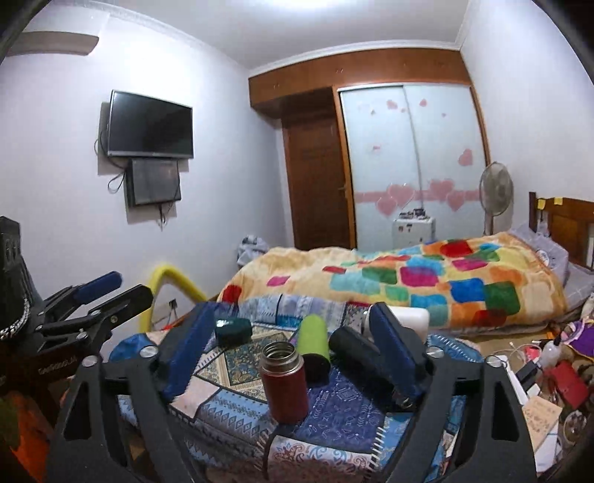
- depth reading for the white cup at (410, 316) (m): 0.4
- depth reading for the point at (288, 149) (m): 3.0
- depth reading for the black cup at (356, 352) (m): 0.3
